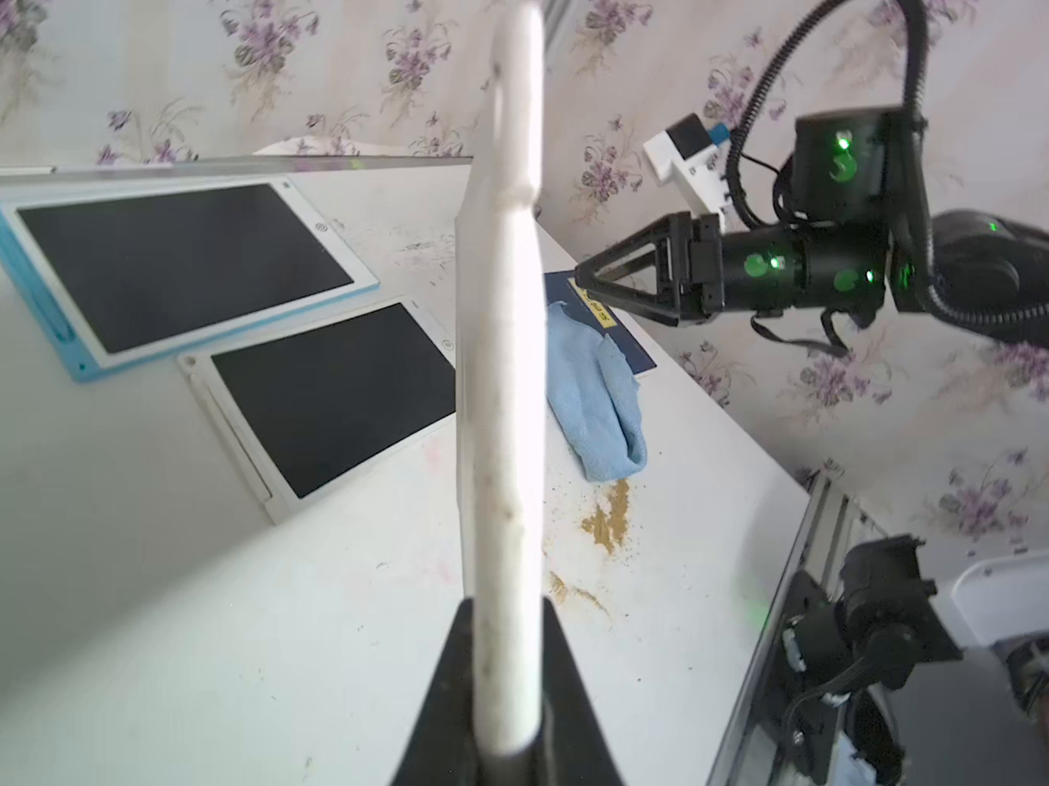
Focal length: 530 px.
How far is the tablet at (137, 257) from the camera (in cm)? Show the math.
Real size ≈ 27.9 cm
Opposite edges: (22, 295), (308, 203)
Size in the image = √((308 − 22)² + (295 − 203)²) = 300 px
Distance from the camera = focal length × real size / size in the image = 530 × 27.9 / 300 = 49.3 cm
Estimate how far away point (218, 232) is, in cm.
52.9
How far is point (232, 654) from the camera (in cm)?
31.3
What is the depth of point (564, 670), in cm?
7.5
